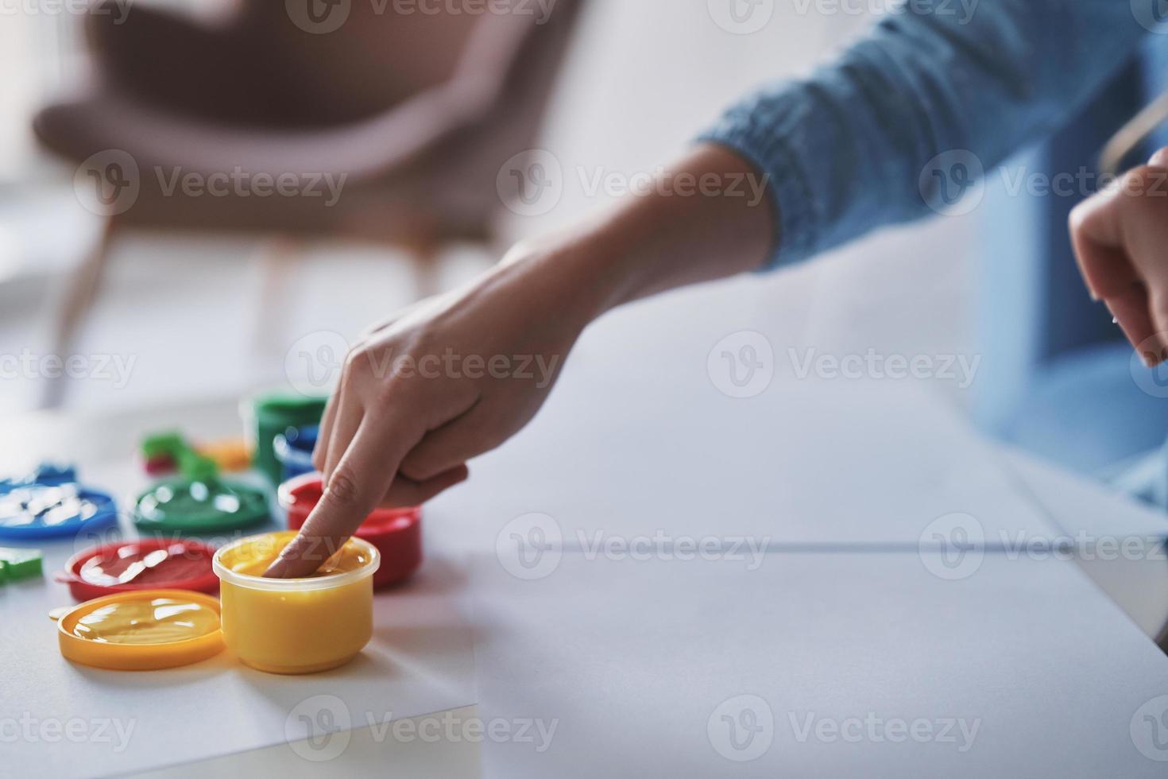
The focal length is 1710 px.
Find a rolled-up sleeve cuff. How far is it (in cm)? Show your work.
Location: (777, 187)
Endpoints: (733, 117), (808, 256)
Size in the image = √((808 - 733)² + (256 - 117)²) = 158 px
True size ≈ 6.0 cm
Depth = focal length · true size / size in the image = 1710 · 6.0 / 158 = 64.9 cm
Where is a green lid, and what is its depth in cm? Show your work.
Location: (200, 505)
Endpoints: (134, 507), (266, 503)
Size in the image = √((266 - 134)² + (507 - 503)²) = 132 px
True size ≈ 5.0 cm
Depth = focal length · true size / size in the image = 1710 · 5.0 / 132 = 64.8 cm
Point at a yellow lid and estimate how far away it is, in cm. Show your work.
Location: (141, 629)
Endpoints: (57, 636), (218, 625)
Size in the image = √((218 - 57)² + (636 - 625)²) = 161 px
True size ≈ 5.0 cm
Depth = focal length · true size / size in the image = 1710 · 5.0 / 161 = 53.1 cm
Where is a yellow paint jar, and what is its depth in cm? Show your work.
Location: (295, 605)
Endpoints: (220, 599), (372, 611)
Size in the image = √((372 - 220)² + (611 - 599)²) = 152 px
True size ≈ 4.6 cm
Depth = focal length · true size / size in the image = 1710 · 4.6 / 152 = 51.7 cm
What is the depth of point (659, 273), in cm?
61.5
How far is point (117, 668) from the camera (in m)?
0.521
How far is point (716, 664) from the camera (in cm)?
53.8
